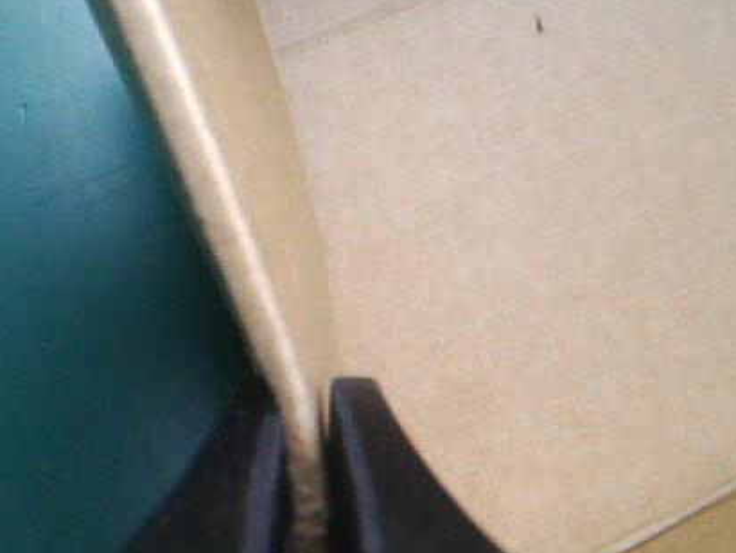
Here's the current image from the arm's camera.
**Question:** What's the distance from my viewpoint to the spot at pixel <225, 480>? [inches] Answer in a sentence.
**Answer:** The range from the camera to the spot at pixel <225, 480> is 3.5 in.

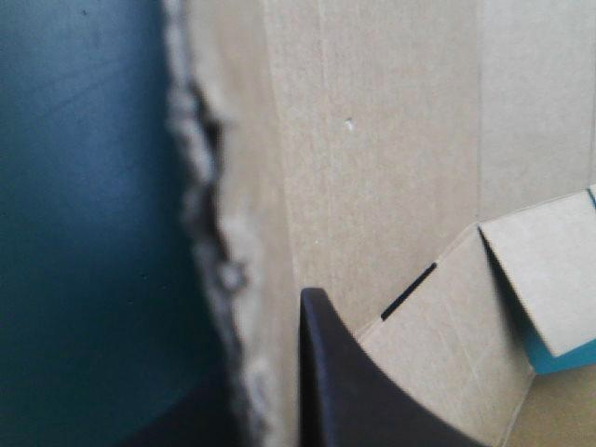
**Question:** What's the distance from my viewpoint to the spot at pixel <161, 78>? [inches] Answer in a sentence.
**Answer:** The range from the camera to the spot at pixel <161, 78> is 9.6 in.

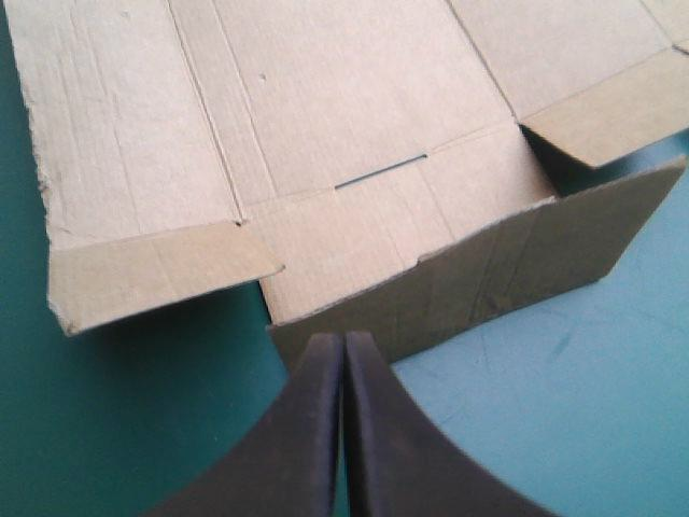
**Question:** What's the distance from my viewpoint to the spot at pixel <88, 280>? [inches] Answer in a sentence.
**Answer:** The range from the camera to the spot at pixel <88, 280> is 9.3 in.

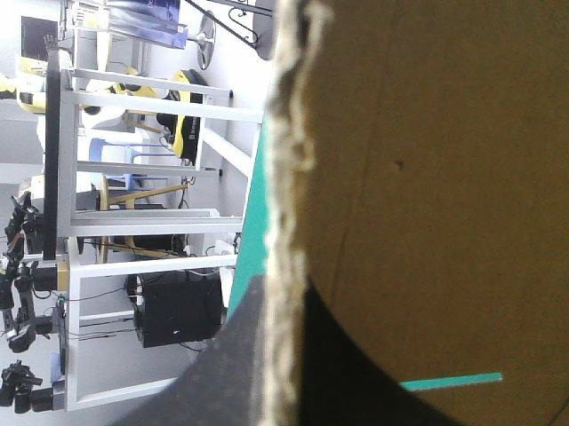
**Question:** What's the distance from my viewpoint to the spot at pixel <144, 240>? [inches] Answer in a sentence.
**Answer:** The range from the camera to the spot at pixel <144, 240> is 119.0 in.

